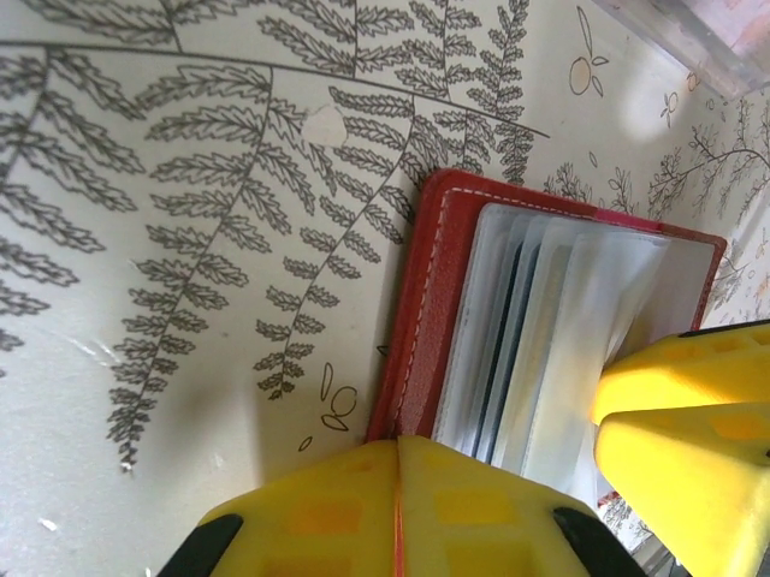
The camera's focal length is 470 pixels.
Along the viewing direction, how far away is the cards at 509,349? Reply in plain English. Looks like 103 millimetres.
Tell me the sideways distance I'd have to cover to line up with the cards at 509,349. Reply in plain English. Roughly 25 millimetres right for the cards at 509,349.
